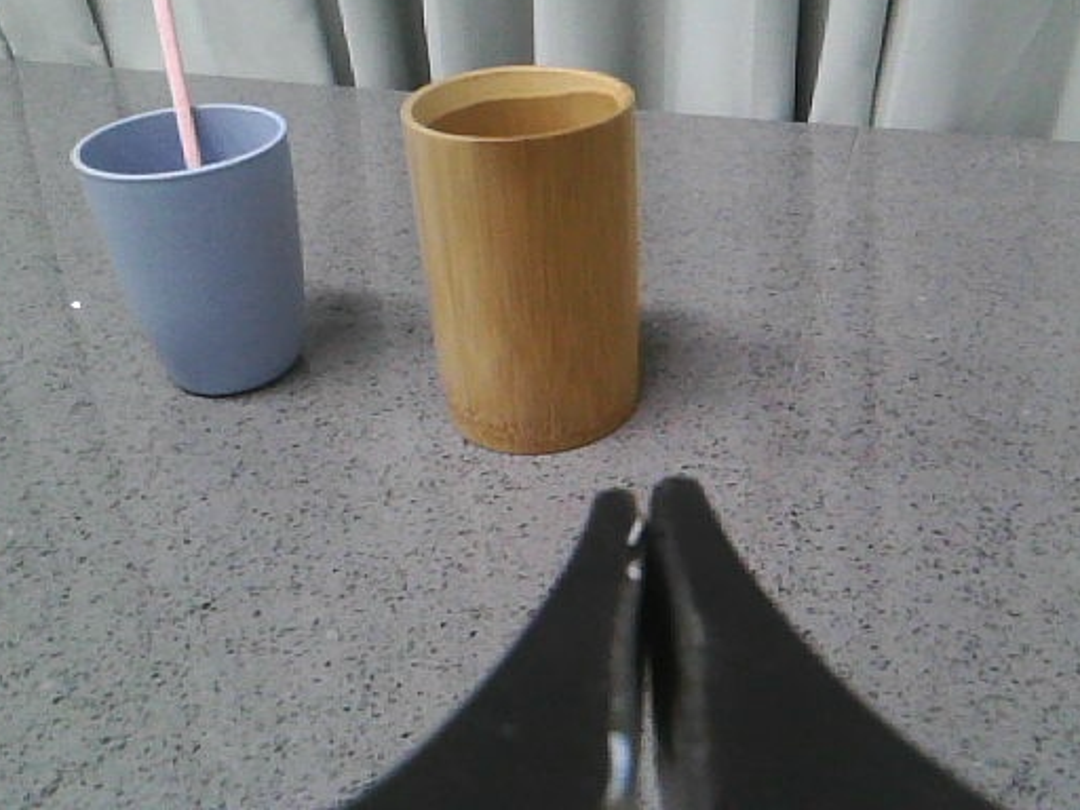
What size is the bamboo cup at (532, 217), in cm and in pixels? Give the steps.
Actual size: about 14.7 cm
Edge pixels: (512, 68), (564, 448)
Size in the image = sqrt((564 - 512)^2 + (448 - 68)^2) = 384 px
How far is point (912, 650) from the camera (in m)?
0.31
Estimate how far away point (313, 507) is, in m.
0.37
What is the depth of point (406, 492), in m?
0.38
